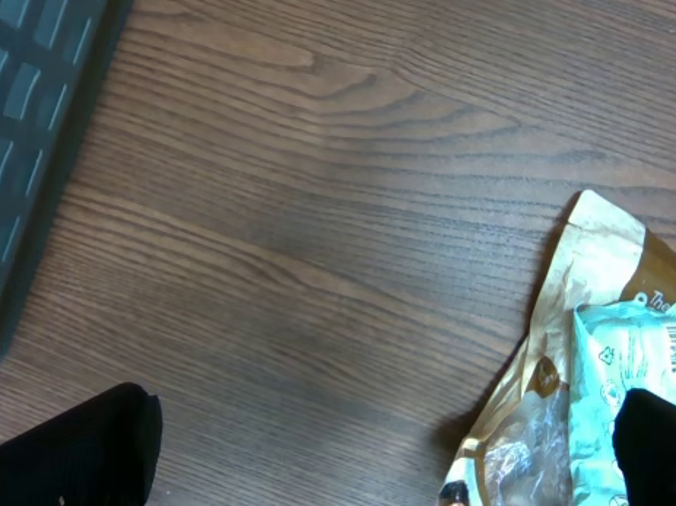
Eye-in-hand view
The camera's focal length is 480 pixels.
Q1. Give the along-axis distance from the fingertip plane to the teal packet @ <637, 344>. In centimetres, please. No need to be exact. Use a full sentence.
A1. The forward offset of the teal packet @ <637, 344> from the gripper's fingertips along the tool axis is 12 centimetres.

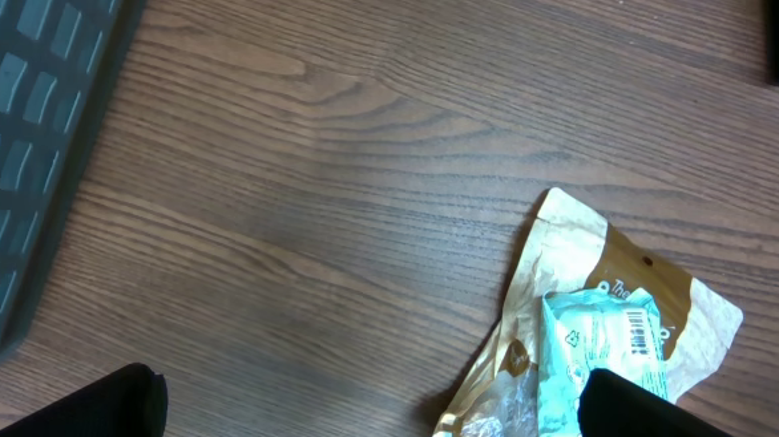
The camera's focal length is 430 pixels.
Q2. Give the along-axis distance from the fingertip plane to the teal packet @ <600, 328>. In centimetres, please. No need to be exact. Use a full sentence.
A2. The forward offset of the teal packet @ <600, 328> from the gripper's fingertips along the tool axis is 12 centimetres.

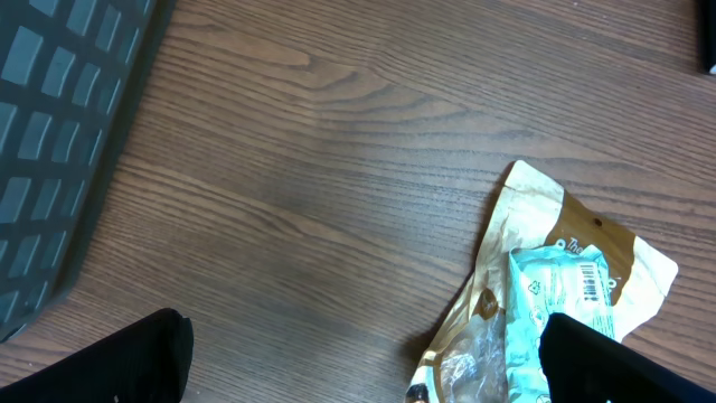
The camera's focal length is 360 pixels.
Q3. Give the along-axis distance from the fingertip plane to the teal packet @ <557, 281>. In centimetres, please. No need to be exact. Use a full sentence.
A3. The forward offset of the teal packet @ <557, 281> from the gripper's fingertips along the tool axis is 12 centimetres.

